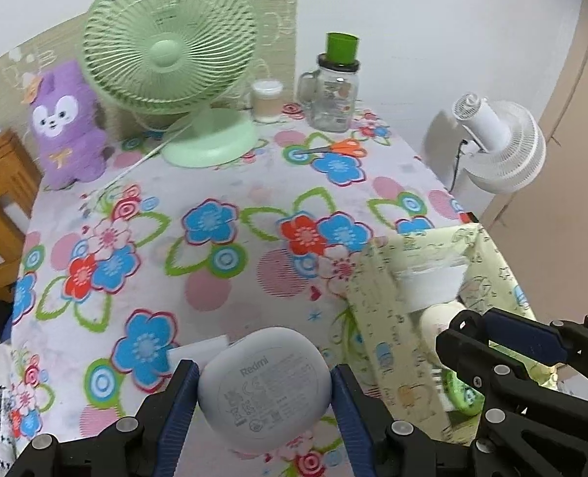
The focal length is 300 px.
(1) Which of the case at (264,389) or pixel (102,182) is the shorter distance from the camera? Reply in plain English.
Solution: The case at (264,389) is nearer.
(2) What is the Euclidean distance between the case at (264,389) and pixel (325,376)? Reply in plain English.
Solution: About 24 millimetres.
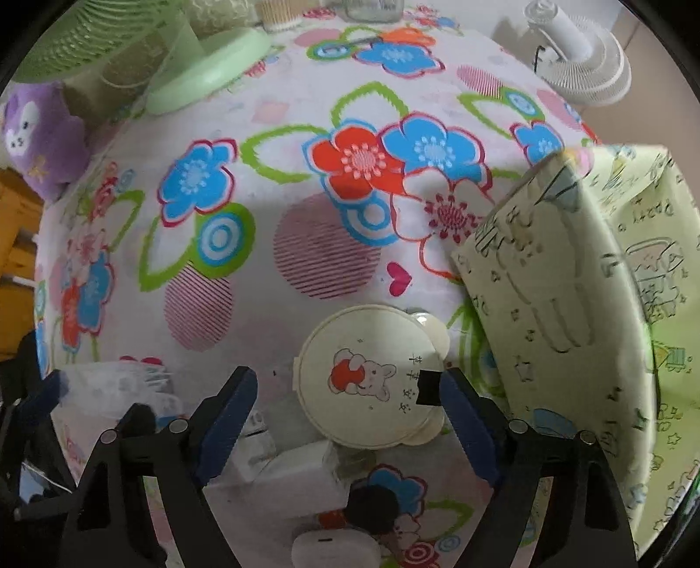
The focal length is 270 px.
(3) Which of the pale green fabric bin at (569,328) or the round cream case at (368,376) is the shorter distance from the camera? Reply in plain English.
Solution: The pale green fabric bin is nearer.
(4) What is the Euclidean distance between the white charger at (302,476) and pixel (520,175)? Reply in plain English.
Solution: About 225 millimetres.
